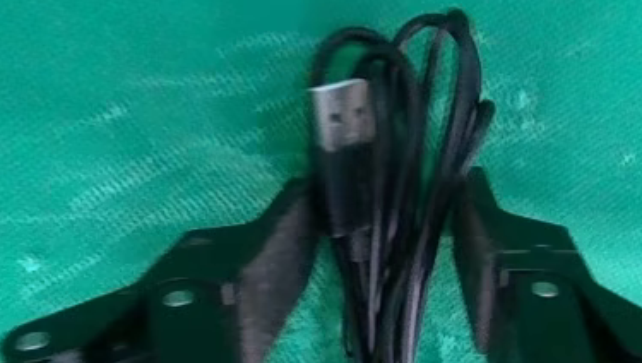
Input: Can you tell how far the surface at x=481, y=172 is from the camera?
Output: Depth: 157mm.
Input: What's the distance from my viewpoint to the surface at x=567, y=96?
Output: That's 163mm.
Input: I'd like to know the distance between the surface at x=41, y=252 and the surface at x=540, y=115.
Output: Best guess: 110mm.
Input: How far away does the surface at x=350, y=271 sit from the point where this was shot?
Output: Somewhere near 155mm.
